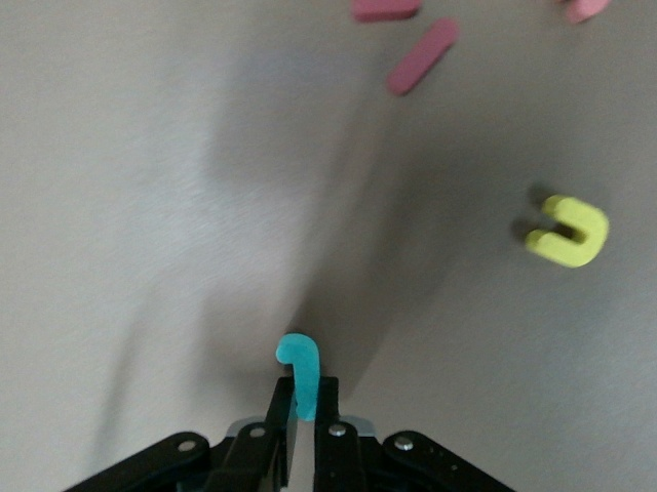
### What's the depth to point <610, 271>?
Estimated at 15.7 centimeters.

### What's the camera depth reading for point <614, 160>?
Estimated at 14.9 centimeters.

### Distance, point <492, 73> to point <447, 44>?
Close to 2.0 centimeters.

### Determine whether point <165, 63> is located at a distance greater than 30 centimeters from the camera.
nope

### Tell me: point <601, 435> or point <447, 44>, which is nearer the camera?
Point <447, 44> is nearer.

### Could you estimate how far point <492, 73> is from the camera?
Approximately 14.2 centimeters.

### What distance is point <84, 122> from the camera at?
That's 13.8 centimeters.

